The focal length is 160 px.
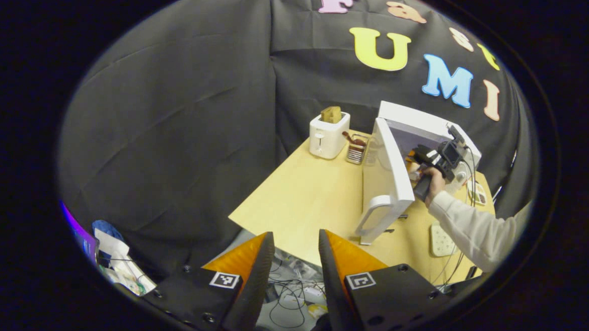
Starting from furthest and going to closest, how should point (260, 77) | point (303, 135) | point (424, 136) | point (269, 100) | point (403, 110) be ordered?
point (303, 135), point (269, 100), point (260, 77), point (403, 110), point (424, 136)

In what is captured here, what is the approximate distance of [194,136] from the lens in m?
0.61

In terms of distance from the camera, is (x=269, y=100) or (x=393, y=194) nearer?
(x=393, y=194)

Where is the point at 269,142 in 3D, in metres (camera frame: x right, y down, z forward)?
(-0.172, -0.183, 1.090)

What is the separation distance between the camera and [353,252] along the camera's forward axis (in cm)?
9.7

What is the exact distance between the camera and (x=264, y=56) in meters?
0.73

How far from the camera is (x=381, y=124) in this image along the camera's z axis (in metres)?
0.44

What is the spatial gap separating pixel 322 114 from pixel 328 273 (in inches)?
27.39

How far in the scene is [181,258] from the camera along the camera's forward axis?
623mm

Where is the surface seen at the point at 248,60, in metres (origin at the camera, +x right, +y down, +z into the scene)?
(-0.251, -0.641, 0.665)

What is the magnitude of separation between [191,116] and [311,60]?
737 millimetres

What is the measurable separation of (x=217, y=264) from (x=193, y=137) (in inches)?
27.50

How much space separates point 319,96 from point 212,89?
61.7 cm

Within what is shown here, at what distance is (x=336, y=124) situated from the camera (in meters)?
0.64

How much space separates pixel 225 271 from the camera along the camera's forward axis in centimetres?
7.2

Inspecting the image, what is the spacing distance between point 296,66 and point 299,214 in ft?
2.99

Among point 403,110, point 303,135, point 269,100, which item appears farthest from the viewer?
point 303,135

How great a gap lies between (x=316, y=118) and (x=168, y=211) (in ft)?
2.83

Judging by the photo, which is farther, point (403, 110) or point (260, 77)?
point (260, 77)

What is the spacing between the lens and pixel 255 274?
73mm

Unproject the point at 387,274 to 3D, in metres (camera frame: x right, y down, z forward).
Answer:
(0.051, 0.068, 0.057)

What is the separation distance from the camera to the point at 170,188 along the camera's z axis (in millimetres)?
559

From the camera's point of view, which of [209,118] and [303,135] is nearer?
[209,118]
